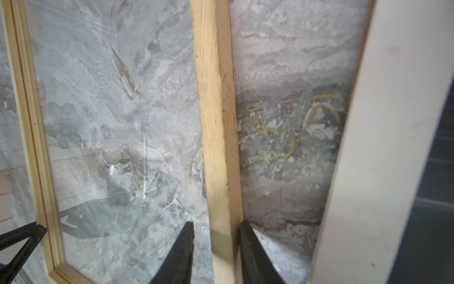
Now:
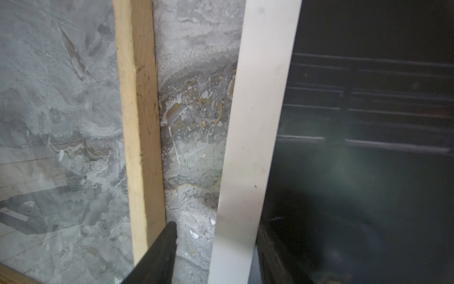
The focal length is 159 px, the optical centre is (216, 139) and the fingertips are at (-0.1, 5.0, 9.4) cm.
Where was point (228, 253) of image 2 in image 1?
out of view
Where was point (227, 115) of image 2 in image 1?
[302, 150]
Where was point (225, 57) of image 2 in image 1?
[303, 80]
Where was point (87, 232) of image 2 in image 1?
[136, 246]
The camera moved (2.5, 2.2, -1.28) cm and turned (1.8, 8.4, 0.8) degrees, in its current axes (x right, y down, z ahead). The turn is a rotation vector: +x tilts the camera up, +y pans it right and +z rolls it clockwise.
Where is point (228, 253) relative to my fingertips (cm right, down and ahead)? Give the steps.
In image 1: out of view, so can't triangulate
Depth ≈ 9.6 cm
Right of the camera ≈ 0.8 cm
Down from the camera ≈ 6.5 cm
From the fingertips = (right, down, depth) − fingertips = (0.8, 6.5, 9.6) − (-0.1, 5.0, 9.4) = (0.9, 1.5, 0.2) cm
Between the fingers? maybe
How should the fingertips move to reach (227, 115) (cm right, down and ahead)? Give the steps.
In image 1: (302, 150)
Lens distortion: small
With the camera's turn undone = (302, 150) rotated by (-1.8, -8.4, -0.8) degrees = (274, 153)
Parallax in x = 274 − 227 = 47 px
Pixels from centre = 274 − 216 = 58 px
Depth = (focal length × move right − pixels from centre × move ahead) / parallax = (159 × 2.5 − 58 × (-1.28)) / 47 = (397.5 − (-74.24)) / 47 = 471.74 / 47 = 10.0 cm
Right of the camera = (x − centre x) × depth / focal length = (227 − 216) × 10.0 / 159 = 0.7 cm
Down from the camera = (y − centre y) × depth / focal length = (115 − 139) × 10.0 / 159 = -1.5 cm
From the fingertips = (right, down, depth) − fingertips = (0.7, -1.5, 10.0) − (-0.1, 5.0, 9.4) = (0.8, -6.5, 0.6) cm
Between the fingers? no
